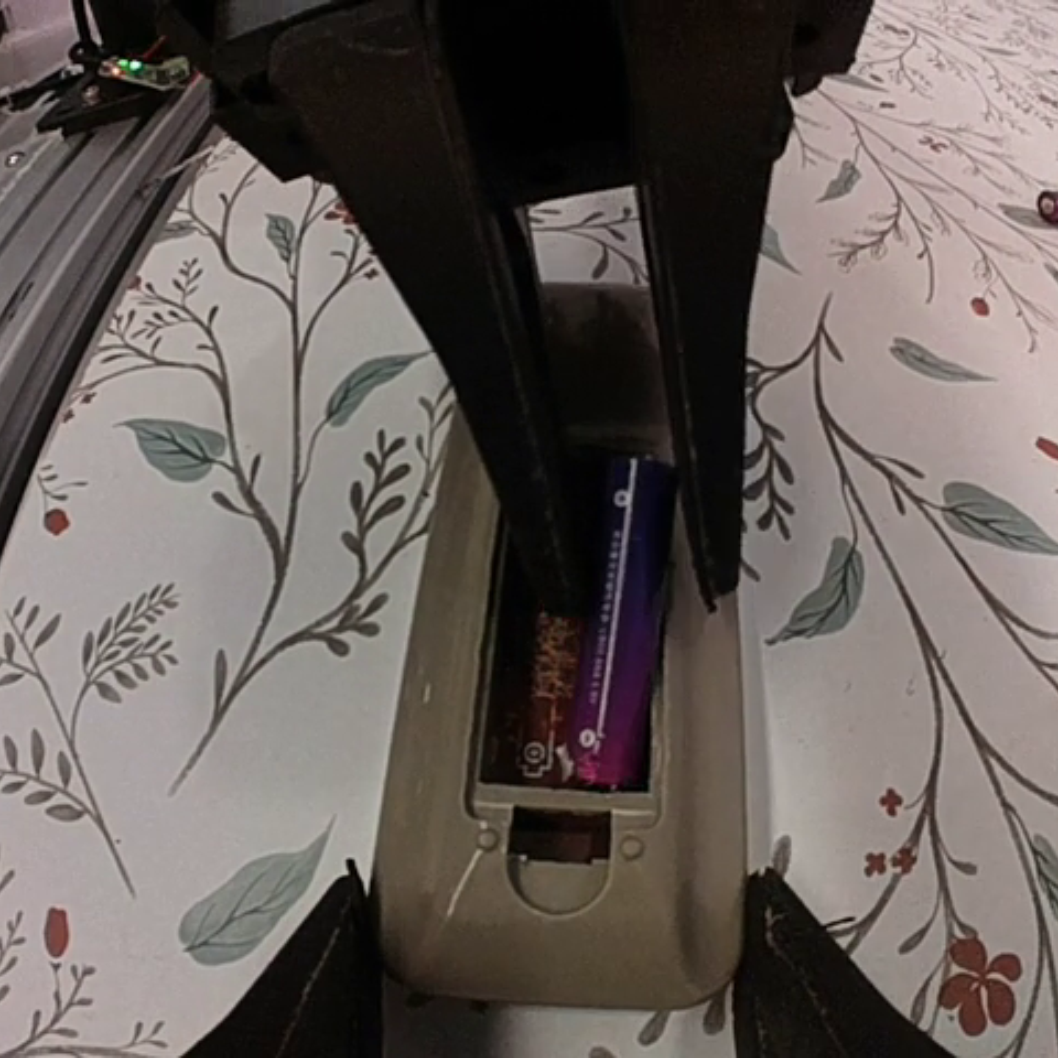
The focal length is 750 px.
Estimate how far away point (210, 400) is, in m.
0.16
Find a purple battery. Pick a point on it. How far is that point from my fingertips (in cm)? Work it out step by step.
Where the fingertips would meet: at (557, 908), depth ≈ 9.3 cm
Purple battery: at (611, 726), depth ≈ 9.3 cm
Ahead = object depth − fingertip depth = 9.3 − 9.3 = 0.0 cm
Right of the fingertips ≈ 0.7 cm
Down from the fingertips ≈ -2.7 cm
Total distance = √(ahead² + right² + down²) = √(0.0² + 0.7² + (-2.7)²) = 2.8 cm
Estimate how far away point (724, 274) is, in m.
0.08
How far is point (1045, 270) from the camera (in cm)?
18.3
